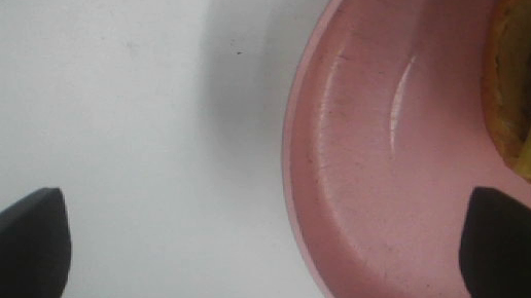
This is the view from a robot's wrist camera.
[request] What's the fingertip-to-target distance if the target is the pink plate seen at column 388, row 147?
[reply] Estimated at 4.0 inches.
